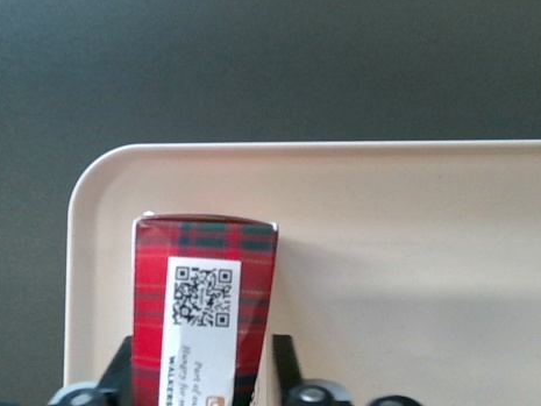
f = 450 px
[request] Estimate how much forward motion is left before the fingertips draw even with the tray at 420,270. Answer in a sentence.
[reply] The gripper's remaining advance to be level with the tray at 420,270 is 59 millimeters.
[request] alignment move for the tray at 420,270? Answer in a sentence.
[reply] The planar move that aligns the end effector with the tray at 420,270 is 102 millimeters to the right and 12 millimeters up.
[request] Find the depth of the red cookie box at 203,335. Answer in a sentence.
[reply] The distance from the camera to the red cookie box at 203,335 comes out to 117 millimeters.
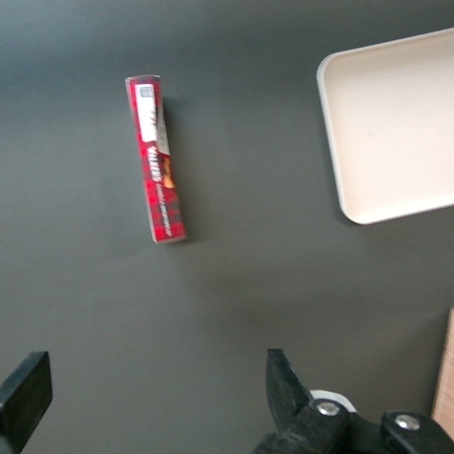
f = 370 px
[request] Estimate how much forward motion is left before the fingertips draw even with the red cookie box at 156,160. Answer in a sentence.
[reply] The gripper's remaining advance to be level with the red cookie box is 352 millimeters.
